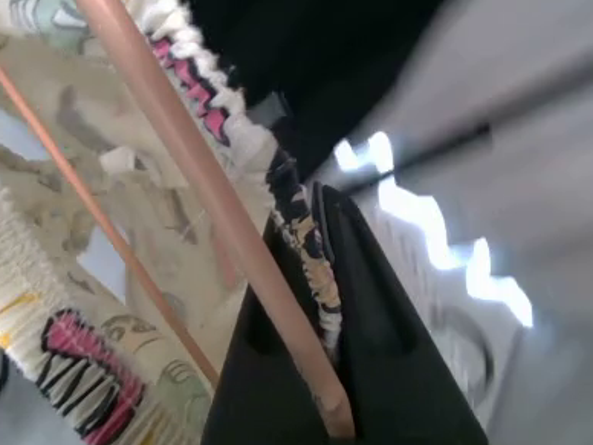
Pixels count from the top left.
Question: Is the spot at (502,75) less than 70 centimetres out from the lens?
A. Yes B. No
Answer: B.

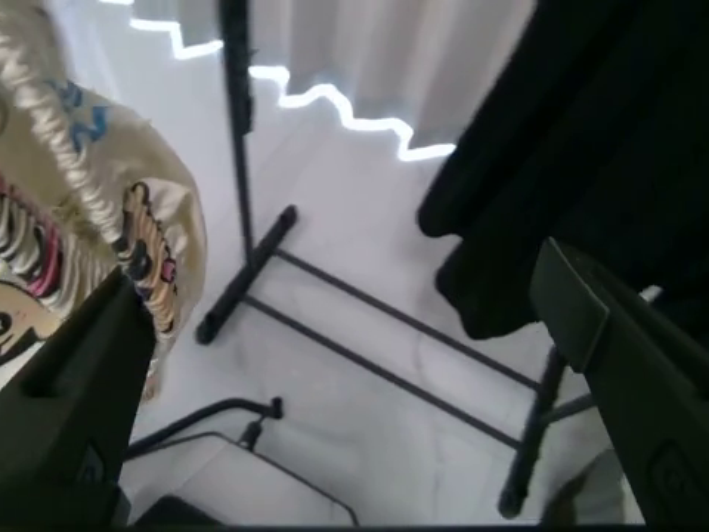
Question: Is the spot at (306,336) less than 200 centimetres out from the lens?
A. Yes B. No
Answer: A.

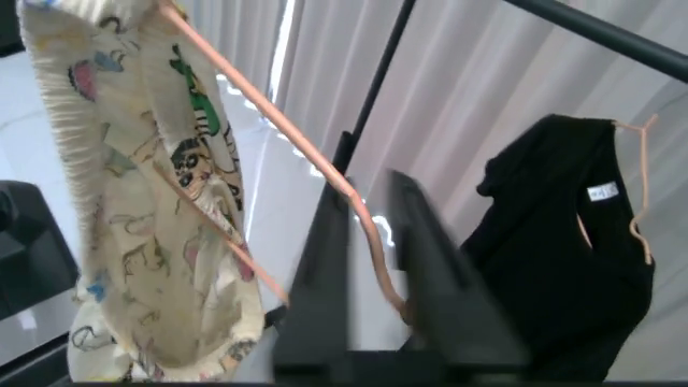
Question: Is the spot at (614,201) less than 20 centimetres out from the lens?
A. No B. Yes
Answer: A.

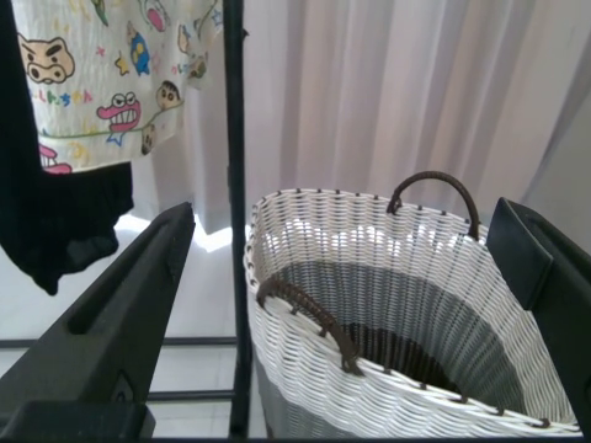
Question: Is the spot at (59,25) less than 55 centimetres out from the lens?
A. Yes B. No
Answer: A.

